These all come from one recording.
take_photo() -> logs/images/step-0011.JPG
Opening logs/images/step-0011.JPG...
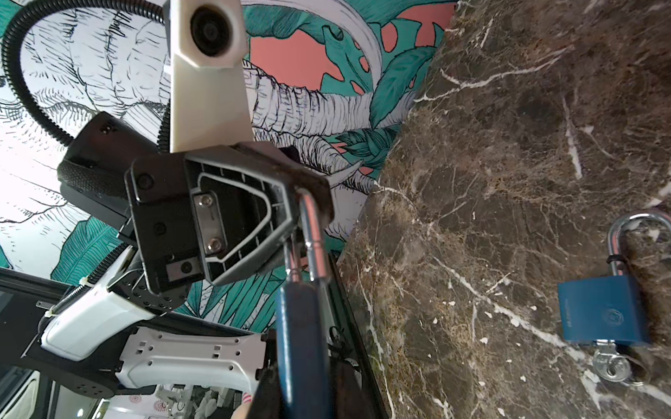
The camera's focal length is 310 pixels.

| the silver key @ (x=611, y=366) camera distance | 22.0 centimetres |
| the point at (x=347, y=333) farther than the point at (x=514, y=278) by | 24.8 centimetres |
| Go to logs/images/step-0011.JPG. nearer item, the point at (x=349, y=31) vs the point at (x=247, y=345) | the point at (x=247, y=345) |
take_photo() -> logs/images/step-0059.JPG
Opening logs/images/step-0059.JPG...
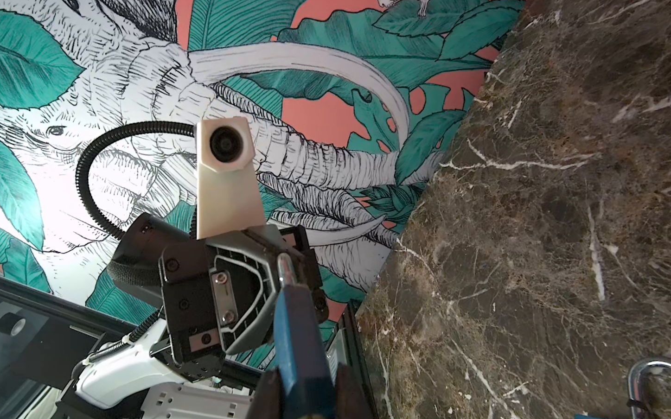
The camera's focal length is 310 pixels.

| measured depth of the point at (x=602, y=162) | 32.5 centimetres |
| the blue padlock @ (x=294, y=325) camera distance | 9.2 centimetres |
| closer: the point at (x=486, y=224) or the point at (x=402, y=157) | the point at (x=486, y=224) |
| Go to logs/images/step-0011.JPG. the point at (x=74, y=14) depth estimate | 48.3 centimetres |
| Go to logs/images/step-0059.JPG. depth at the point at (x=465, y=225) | 47.6 centimetres |
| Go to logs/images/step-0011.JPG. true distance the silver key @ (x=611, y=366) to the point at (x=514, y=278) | 9.4 centimetres |
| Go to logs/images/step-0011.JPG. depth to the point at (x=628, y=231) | 24.3 centimetres |
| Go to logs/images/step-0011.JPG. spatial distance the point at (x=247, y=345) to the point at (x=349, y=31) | 53.9 centimetres |
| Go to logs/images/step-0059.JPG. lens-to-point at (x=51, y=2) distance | 49.7 centimetres |
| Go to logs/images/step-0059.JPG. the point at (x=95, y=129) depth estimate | 57.4 centimetres |
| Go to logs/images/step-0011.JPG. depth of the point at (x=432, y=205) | 45.2 centimetres |
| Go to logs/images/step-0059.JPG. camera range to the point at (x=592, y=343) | 27.6 centimetres |
